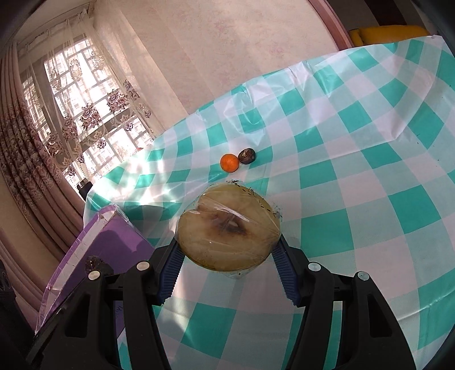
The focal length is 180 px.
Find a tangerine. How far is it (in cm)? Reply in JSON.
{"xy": [229, 161], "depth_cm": 38.9}
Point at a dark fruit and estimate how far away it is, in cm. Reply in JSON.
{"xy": [247, 156], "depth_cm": 39.0}
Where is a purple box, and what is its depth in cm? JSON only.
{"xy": [109, 236], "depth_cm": 19.4}
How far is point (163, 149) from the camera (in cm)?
54.7
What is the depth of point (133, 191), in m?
0.450
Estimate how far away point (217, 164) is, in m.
0.450
